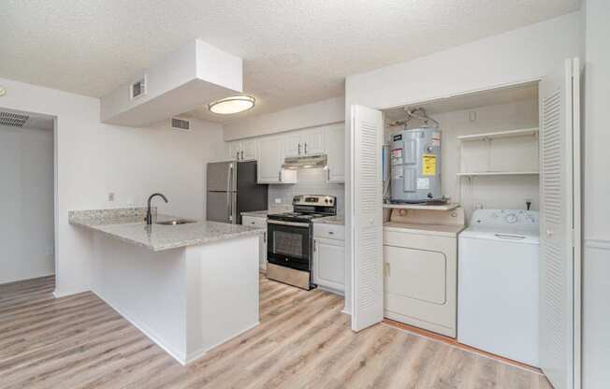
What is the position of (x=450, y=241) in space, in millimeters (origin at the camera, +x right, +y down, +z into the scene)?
(1227, 399, 2414)

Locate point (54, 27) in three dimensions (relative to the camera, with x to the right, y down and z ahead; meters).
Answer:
(-1.72, -1.15, 1.97)

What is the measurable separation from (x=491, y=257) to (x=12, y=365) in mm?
3561

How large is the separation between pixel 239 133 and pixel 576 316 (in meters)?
4.45

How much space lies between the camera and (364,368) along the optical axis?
6.55 feet

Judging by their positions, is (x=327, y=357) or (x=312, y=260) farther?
(x=312, y=260)

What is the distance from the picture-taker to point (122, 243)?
2807mm

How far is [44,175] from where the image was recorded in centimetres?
408

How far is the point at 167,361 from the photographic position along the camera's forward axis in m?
2.06

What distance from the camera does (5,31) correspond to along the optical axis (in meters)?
2.00

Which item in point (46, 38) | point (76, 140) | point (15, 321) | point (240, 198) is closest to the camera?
point (46, 38)

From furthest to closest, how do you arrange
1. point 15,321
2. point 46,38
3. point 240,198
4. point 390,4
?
point 240,198, point 15,321, point 46,38, point 390,4

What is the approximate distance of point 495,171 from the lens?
110 inches

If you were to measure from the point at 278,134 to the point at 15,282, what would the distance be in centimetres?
406

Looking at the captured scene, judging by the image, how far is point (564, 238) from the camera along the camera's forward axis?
1639 millimetres

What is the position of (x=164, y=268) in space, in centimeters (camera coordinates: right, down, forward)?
(-109, 58, 222)

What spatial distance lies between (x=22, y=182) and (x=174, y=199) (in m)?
1.94

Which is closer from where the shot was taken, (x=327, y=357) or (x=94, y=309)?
(x=327, y=357)

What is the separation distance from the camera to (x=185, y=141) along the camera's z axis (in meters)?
4.50

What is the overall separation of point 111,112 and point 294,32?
249 cm

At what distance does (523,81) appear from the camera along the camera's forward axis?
201 centimetres

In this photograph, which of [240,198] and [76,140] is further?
[240,198]

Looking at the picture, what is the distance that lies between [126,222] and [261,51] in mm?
2280
